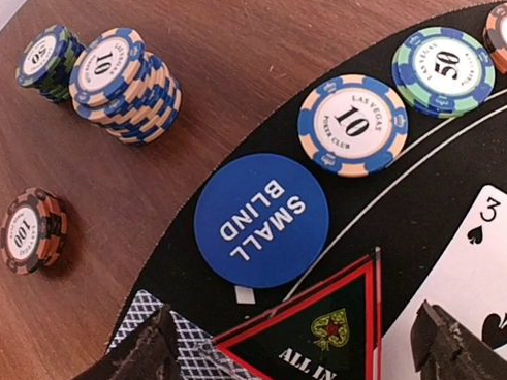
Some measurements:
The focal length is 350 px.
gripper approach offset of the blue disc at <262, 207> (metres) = 0.039
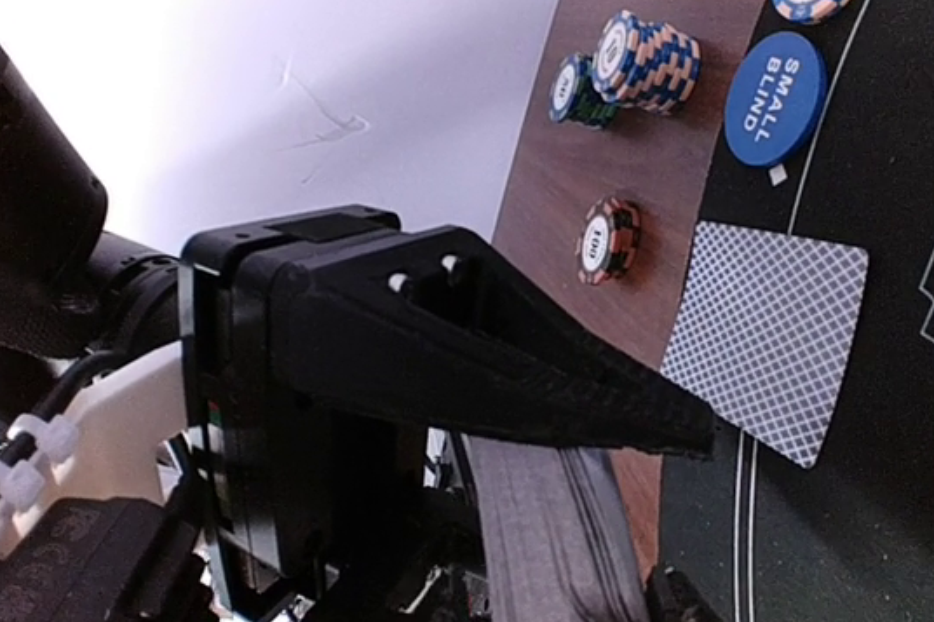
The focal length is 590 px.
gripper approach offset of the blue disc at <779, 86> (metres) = 0.127
